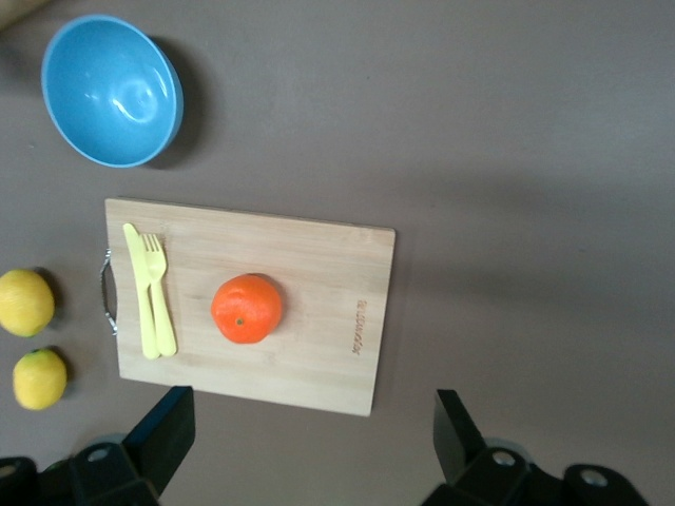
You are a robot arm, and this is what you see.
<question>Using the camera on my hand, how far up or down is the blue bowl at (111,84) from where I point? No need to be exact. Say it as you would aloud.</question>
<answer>up: twenty-two centimetres</answer>
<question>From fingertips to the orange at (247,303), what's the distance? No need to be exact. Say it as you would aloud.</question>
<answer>twenty-seven centimetres</answer>
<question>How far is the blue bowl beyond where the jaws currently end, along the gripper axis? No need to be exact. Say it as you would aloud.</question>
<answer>twenty-seven centimetres</answer>
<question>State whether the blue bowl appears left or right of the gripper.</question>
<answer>left</answer>
